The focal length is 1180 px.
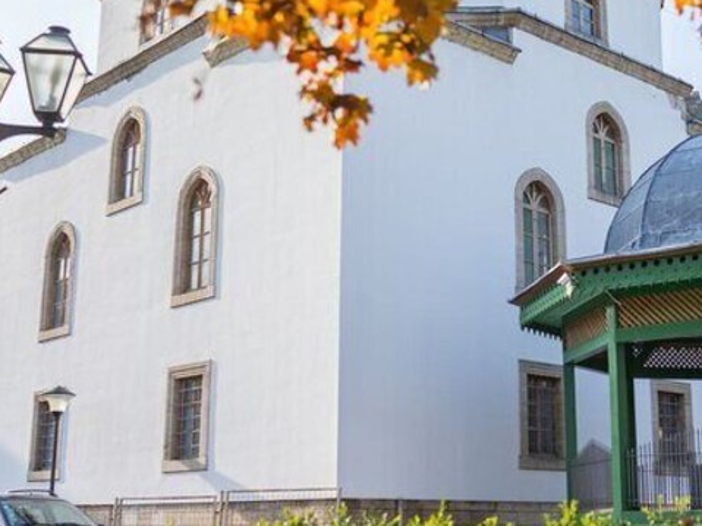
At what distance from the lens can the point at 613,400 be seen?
1397 cm

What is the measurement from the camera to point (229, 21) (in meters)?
4.52

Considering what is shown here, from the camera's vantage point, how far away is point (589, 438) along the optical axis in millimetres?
20510

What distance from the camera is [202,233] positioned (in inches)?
859

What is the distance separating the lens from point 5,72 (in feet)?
28.1

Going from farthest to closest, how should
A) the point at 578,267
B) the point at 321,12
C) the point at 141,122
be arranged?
the point at 141,122 > the point at 578,267 > the point at 321,12

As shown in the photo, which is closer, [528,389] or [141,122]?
[528,389]

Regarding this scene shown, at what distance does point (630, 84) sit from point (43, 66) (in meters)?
17.2

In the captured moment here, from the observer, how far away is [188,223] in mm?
22238

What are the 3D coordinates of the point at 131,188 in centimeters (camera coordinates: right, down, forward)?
(-444, -152, 2442)

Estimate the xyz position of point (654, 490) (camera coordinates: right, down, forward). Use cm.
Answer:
(356, 267, 1375)

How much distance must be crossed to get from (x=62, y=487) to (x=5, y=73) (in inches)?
669

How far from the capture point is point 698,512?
42.1 feet

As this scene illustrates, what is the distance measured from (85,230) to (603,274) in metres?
14.3

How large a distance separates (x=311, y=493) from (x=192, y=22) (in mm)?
9754

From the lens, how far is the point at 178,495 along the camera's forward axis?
67.8ft

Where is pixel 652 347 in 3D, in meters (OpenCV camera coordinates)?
(4.32, 1.22, 16.70)

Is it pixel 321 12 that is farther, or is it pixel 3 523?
pixel 3 523

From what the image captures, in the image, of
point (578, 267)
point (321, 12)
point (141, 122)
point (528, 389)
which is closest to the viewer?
point (321, 12)

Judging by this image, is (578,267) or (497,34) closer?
(578,267)

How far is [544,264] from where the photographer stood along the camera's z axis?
21.2 m

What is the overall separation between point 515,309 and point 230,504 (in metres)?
5.67

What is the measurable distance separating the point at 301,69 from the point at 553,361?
16395 mm
